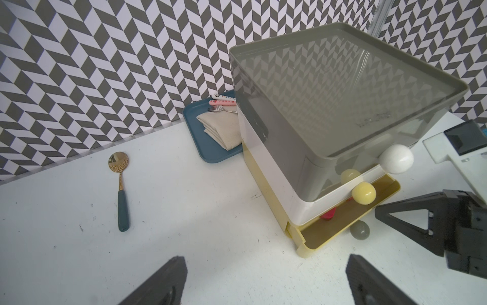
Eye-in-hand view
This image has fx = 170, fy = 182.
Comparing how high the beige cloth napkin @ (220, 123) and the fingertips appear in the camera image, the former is higher.
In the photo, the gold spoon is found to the left of the gripper.
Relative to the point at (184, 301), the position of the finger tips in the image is higher.
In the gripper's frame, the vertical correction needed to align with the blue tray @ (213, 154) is 0.081 m down.
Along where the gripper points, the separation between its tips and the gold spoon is 0.298 m.
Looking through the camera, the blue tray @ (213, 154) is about 0.408 m away.
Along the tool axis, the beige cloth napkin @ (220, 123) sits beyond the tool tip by 0.359 m.
